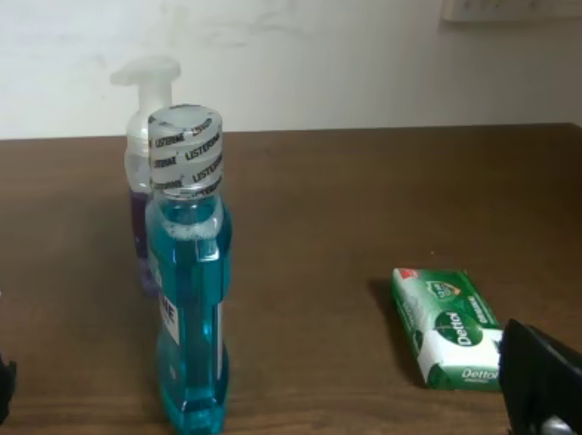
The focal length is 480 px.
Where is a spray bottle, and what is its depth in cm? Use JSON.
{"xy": [151, 73], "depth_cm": 58.6}
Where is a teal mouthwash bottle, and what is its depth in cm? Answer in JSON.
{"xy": [187, 213], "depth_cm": 20.4}
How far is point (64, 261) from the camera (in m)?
0.396
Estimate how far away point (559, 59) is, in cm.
65.0
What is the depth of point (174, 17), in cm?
56.6
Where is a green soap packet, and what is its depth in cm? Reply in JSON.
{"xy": [453, 330], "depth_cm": 28.9}
